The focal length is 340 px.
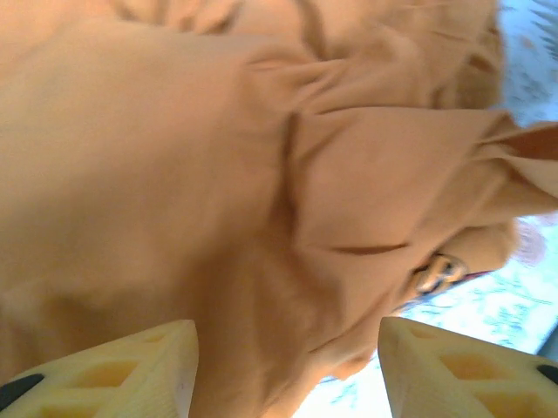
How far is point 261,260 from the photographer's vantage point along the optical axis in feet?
0.556

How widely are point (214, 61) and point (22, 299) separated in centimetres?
11.6

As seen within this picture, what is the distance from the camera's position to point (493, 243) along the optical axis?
7.11 inches

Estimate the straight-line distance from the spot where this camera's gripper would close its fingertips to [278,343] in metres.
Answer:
0.067

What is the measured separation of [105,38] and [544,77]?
38.5 centimetres

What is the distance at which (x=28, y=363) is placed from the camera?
11.8 cm

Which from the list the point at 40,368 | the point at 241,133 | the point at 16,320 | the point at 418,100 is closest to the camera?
the point at 40,368

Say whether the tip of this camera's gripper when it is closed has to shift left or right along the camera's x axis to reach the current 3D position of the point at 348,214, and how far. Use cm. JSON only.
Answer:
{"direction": "right", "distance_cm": 2.8}

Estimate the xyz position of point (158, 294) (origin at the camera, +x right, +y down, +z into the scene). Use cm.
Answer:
(-5.0, 3.4, 13.7)

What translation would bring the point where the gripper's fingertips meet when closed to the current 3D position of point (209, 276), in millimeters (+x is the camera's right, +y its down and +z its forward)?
(-35, -4, 61)

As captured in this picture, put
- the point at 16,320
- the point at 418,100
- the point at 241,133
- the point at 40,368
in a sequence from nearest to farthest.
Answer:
1. the point at 40,368
2. the point at 16,320
3. the point at 241,133
4. the point at 418,100

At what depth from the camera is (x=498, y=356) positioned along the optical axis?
68 mm

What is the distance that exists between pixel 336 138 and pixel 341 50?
113mm

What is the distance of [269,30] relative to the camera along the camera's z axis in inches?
8.56

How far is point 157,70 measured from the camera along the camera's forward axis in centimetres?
13.5

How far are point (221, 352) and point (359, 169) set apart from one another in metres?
0.104

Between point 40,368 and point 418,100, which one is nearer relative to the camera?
point 40,368

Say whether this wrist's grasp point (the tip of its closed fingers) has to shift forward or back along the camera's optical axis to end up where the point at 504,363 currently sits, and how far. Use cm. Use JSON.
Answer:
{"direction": "back", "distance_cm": 2.8}

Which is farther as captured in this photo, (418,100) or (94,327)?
(418,100)

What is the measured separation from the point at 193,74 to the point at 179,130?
0.97 inches

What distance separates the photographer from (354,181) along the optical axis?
155mm

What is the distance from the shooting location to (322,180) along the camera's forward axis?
159mm

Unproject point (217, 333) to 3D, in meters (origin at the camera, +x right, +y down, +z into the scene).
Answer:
(-0.029, 0.057, 0.154)

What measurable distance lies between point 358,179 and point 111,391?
124 mm

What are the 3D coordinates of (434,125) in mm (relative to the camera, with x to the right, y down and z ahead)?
(72, -40, 159)

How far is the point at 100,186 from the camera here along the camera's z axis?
0.122m
